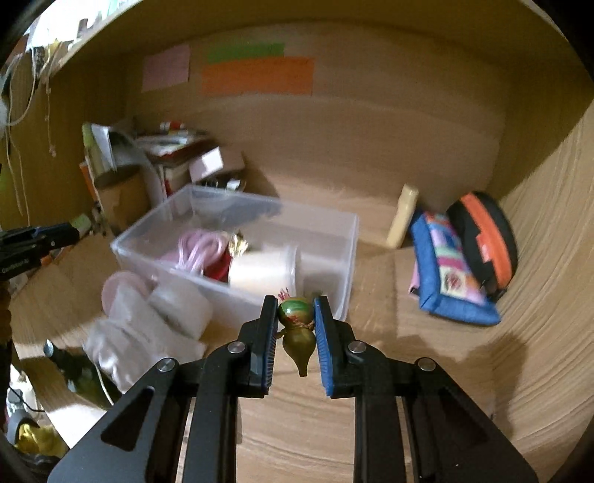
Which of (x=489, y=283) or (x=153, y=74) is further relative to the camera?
(x=153, y=74)

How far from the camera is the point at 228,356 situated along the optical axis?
6.9cm

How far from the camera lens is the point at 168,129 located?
14.17 inches

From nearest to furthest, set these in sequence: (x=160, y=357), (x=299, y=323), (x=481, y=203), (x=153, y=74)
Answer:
(x=299, y=323)
(x=160, y=357)
(x=481, y=203)
(x=153, y=74)

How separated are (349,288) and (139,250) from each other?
24.7 centimetres

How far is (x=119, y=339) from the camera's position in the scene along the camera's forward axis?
14.2cm

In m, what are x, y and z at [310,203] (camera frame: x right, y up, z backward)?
(0.031, 0.077, -0.409)

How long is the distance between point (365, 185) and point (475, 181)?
0.199 m

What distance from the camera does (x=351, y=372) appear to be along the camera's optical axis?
6.6 cm

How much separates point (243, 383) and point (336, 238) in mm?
258

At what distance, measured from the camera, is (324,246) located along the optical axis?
0.320 metres

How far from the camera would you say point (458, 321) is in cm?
23.4

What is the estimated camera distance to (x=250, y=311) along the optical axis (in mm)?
187

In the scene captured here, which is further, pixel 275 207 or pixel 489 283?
pixel 275 207

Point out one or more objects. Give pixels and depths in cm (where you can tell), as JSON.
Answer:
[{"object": "green gourd charm", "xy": [297, 327], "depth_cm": 11.1}, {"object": "wooden desk", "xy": [461, 368], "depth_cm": 18.2}, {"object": "clear container", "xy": [327, 223]}, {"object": "white pouch", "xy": [149, 327], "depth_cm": 16.4}]

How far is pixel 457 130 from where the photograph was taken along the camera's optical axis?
0.821ft

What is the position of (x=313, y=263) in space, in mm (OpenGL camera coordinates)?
(28, -24, -316)

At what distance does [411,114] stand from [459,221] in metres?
0.171
